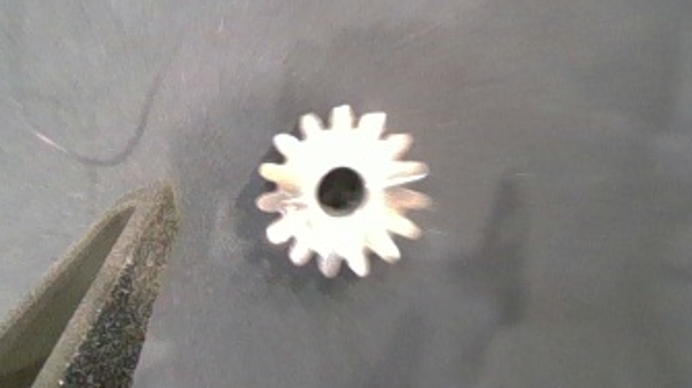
What's the camera depth reading for the spot at (659, 58)?
1: 229 mm
2: 392 mm
Answer:
1
Find the distance between the spot at (23, 221) and the spot at (511, 316).
1: 43 mm
2: 84 mm
3: 167 mm
Answer:
3
Compute the depth of the spot at (46, 349) in camera coordinates.
1: 59 mm
2: 133 mm
3: 88 mm
4: 39 mm
Answer:
3
Give the depth of the spot at (290, 335) relative to the camera.
1: 230 mm
2: 144 mm
3: 56 mm
4: 90 mm
Answer:
1
Looking at this photo, what's the depth of the spot at (23, 221)?
1: 220 mm
2: 136 mm
3: 84 mm
Answer:
1
Under 100 mm from the camera, the spot at (511, 316)?
1: No
2: Yes
Answer:
1
How much distance separates the camera from the spot at (197, 164)?
1: 689 mm
2: 391 mm
3: 222 mm
Answer:
3
How far away does the spot at (463, 259) sit from the point where this was shot?
1: 232 mm
2: 65 mm
3: 438 mm
4: 123 mm
Answer:
1
